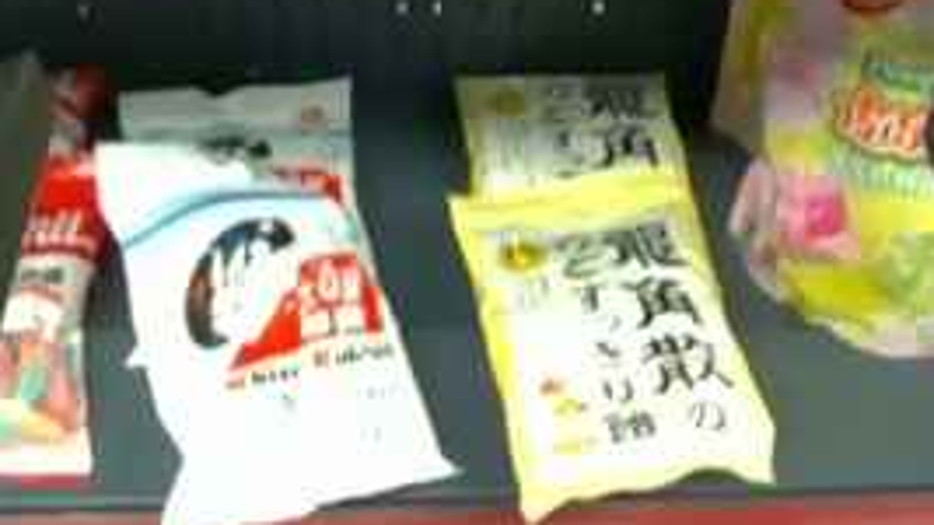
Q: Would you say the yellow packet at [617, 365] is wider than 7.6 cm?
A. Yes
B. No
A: A. Yes
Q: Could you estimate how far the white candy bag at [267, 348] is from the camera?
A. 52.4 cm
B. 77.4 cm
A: A. 52.4 cm
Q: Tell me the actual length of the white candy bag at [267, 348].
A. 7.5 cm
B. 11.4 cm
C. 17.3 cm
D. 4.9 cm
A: C. 17.3 cm
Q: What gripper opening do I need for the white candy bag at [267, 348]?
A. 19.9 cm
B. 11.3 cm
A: B. 11.3 cm
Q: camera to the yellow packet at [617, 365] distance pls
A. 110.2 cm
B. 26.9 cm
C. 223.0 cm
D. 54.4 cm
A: D. 54.4 cm
